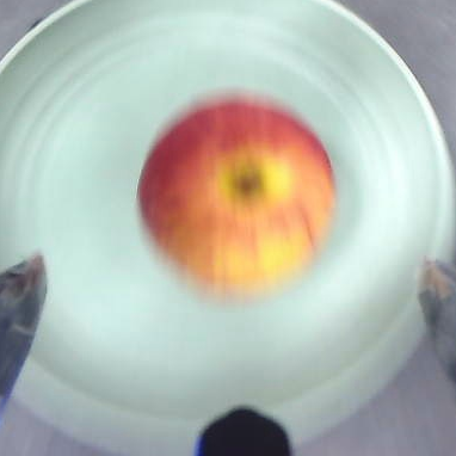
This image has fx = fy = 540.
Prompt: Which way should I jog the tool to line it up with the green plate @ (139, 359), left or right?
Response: left

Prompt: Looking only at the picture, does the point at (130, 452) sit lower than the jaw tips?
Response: yes

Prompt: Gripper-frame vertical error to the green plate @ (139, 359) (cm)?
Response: down: 7.8 cm

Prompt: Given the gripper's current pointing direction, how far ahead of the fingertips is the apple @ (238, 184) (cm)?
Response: 4.0 cm

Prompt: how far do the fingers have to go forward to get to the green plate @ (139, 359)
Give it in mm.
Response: 58 mm

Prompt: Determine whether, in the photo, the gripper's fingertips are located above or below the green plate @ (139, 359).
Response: above

